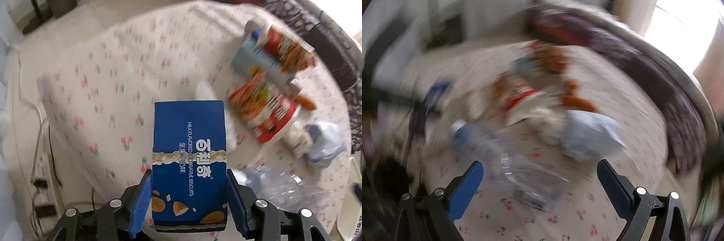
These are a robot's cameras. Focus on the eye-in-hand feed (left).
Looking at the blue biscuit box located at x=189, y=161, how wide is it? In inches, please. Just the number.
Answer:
2.1
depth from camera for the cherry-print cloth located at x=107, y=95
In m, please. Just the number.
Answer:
0.190
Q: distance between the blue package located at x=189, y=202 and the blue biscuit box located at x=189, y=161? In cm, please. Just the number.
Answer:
2.8
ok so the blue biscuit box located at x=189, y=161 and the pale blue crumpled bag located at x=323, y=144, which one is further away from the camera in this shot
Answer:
pale blue crumpled bag
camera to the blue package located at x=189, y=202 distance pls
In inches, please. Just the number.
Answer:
4.0
